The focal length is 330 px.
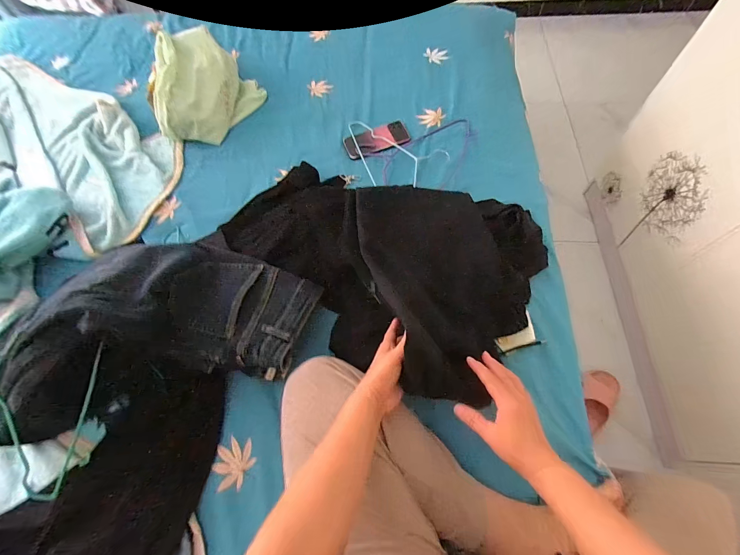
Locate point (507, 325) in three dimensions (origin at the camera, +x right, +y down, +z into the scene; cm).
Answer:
(24.7, 8.6, 59.0)

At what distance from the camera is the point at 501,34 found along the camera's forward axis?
99.0cm

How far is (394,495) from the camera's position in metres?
0.429

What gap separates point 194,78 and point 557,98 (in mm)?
1396

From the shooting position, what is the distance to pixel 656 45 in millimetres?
1461

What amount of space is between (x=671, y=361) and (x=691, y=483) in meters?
0.418

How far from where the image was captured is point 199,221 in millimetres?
763

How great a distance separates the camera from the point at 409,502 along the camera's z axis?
434 mm

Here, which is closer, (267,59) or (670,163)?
(670,163)

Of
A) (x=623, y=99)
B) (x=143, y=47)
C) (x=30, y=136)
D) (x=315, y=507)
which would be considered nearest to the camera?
(x=315, y=507)

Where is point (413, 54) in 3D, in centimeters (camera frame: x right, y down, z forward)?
(13.0, -66.0, 96.7)

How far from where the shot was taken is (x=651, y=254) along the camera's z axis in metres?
0.895

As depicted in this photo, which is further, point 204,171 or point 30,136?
point 30,136

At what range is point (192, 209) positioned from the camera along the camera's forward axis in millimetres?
783

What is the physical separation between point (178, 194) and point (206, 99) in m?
0.248

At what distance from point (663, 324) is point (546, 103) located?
1.007m

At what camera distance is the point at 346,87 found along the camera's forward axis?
36.49 inches

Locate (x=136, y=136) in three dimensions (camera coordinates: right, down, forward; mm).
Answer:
(-607, -365, 849)

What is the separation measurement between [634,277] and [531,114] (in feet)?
2.733

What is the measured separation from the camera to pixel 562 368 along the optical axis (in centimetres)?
57.4

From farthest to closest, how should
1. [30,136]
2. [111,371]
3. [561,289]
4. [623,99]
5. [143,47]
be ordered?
[623,99], [143,47], [30,136], [561,289], [111,371]

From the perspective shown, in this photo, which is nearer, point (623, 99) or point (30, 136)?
point (30, 136)

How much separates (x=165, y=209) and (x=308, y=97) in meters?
0.481
